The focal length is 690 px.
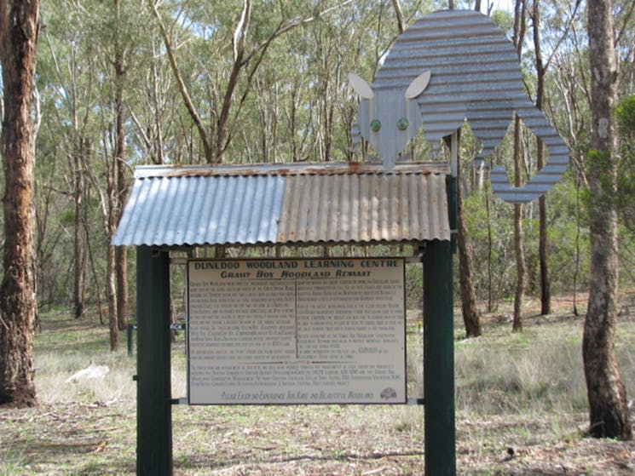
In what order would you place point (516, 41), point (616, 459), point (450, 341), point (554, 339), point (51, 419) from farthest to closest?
point (516, 41) > point (554, 339) > point (51, 419) > point (616, 459) > point (450, 341)

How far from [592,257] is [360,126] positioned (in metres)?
3.25

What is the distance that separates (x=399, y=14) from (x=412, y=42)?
40.9 ft

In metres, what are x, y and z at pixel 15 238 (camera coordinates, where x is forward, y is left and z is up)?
(9.45, 4.11, 0.00)

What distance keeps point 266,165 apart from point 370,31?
25187 mm

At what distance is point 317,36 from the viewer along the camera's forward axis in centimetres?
2741

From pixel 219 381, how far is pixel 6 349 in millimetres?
5182

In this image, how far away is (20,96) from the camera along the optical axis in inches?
376

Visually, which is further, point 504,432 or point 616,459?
point 504,432

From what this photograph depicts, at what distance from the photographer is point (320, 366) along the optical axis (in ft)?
17.4

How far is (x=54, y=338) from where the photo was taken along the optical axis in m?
26.0

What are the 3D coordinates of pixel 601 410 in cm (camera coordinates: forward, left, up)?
(687, -281, -172)

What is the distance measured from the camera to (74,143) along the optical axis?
26.2 m

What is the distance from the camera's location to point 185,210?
5.23 meters

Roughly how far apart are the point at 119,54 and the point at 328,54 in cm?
988

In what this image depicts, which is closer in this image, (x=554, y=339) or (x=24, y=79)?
(x=24, y=79)

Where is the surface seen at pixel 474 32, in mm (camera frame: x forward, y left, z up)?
(5281, -1195, 1566)

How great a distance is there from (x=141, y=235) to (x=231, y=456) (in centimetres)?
266

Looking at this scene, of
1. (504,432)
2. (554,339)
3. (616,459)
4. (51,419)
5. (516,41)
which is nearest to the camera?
(616,459)

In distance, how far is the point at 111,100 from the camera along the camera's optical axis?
22.3 metres

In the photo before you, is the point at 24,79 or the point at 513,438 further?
the point at 24,79

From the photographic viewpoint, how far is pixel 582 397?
340 inches

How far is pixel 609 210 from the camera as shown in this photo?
5.75 m
